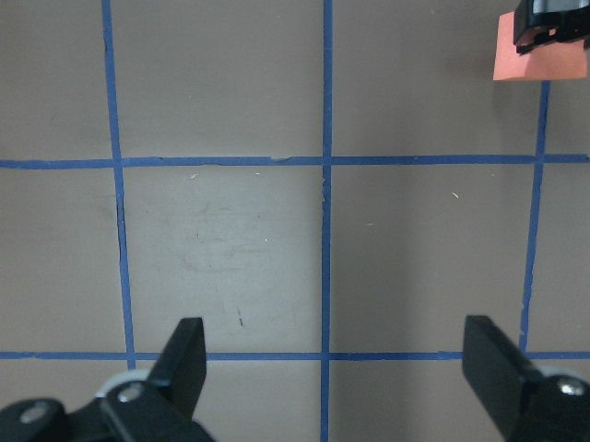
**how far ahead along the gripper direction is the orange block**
27.2 cm

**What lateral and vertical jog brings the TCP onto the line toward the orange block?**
21.6 cm right, 13.3 cm up

